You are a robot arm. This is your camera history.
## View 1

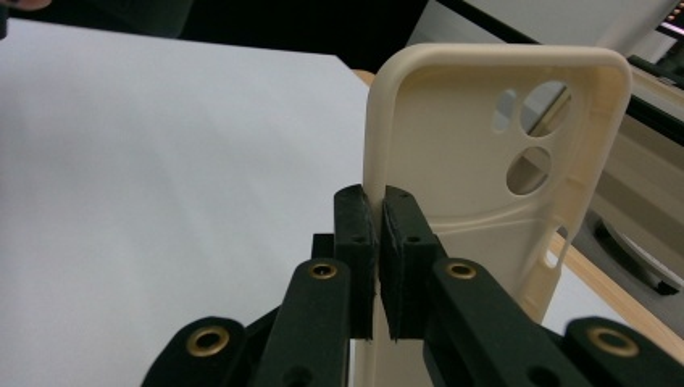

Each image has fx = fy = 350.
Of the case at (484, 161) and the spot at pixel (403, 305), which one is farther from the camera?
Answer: The case at (484, 161)
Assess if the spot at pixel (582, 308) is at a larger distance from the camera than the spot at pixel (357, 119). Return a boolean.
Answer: False
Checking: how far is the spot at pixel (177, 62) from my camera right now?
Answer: 414 mm
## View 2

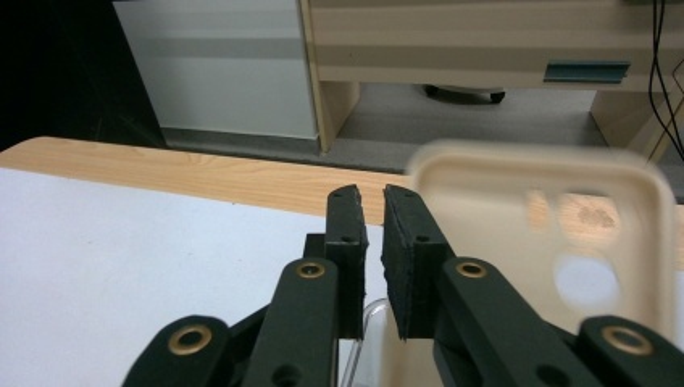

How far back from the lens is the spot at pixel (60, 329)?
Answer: 219 mm
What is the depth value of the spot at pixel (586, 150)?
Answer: 1394 mm
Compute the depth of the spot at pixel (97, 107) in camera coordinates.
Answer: 1268 mm
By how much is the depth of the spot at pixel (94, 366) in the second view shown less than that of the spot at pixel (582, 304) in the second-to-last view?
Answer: 142 mm
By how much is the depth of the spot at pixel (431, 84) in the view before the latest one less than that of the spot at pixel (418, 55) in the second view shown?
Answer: 1087 mm
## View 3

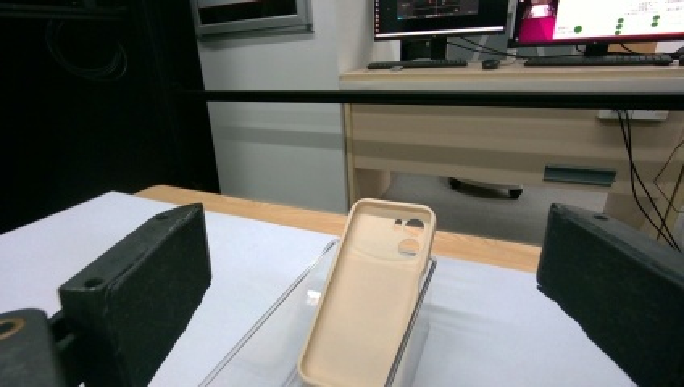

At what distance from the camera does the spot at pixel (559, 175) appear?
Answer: 1283 mm
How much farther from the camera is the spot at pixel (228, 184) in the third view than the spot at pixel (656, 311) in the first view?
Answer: 552 mm
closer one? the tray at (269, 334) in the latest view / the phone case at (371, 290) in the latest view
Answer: The tray
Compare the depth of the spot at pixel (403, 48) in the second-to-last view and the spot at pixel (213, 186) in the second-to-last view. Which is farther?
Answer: The spot at pixel (403, 48) in the second-to-last view
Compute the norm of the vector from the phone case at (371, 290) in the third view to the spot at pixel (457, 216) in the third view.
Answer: 1615 mm
